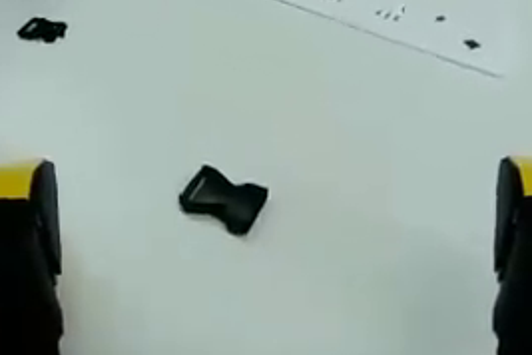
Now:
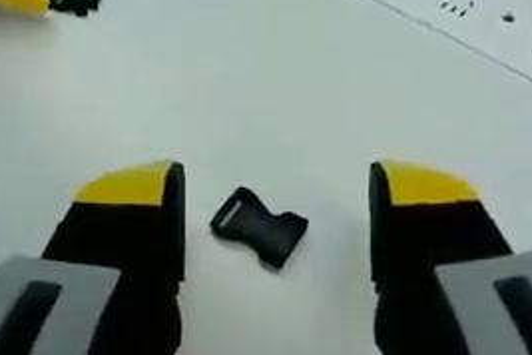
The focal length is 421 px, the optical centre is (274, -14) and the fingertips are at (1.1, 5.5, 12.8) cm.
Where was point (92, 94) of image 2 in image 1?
[61, 106]
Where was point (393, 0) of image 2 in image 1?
[330, 12]
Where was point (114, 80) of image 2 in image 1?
[80, 93]
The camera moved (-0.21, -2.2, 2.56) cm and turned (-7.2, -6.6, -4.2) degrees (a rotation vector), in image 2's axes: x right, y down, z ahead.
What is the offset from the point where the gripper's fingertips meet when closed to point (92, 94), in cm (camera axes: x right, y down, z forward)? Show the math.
In image 1: (61, 106)
Lens distortion: large, but it mostly cancels out here
Without the rotation = (61, 106) rotated by (7.2, 6.6, 4.2) degrees = (117, 33)
Shift in y = 33 - 94 = -61 px
Pixels from centre = 33 - (-14) = 47 px
Depth = (focal length × move down - pixels from centre × move ahead) / shift = (421 × (-2.2) - 47 × 2.56) / (-61) = (-926.2 - 120.32) / (-61) = -1046.52 / (-61) = 17.2 cm
Right of the camera ≈ -8.2 cm
Down from the camera ≈ 4.9 cm
Offset = (right, down, depth) - fingertips = (-8.2, 4.9, 17.2) - (1.1, 5.5, 12.8) = (-9.3, -0.6, 4.4) cm
Between the fingers? no
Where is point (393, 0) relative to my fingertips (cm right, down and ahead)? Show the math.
In image 1: (330, 12)
Lens distortion: small
Without the rotation = (330, 12) rotated by (7.2, 6.6, 4.2) degrees = (380, -35)
Shift in y = -35 - 0 = -35 px
Pixels from centre = -35 - (-14) = -21 px
Depth = (focal length × move down - pixels from centre × move ahead) / shift = (421 × (-2.2) - (-21) × 2.56) / (-35) = (-926.2 - (-53.76)) / (-35) = -872.44 / (-35) = 24.9 cm
Right of the camera ≈ 7.3 cm
Down from the camera ≈ 0.9 cm
Offset = (right, down, depth) - fingertips = (7.3, 0.9, 24.9) - (1.1, 5.5, 12.8) = (6.2, -4.6, 12.1) cm
Between the fingers? no
